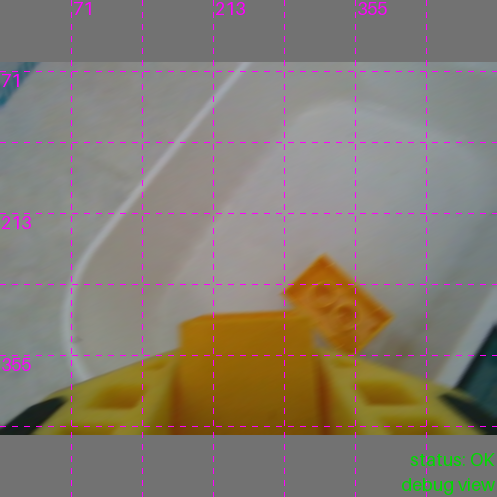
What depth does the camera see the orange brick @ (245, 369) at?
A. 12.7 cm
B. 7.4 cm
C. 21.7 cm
B
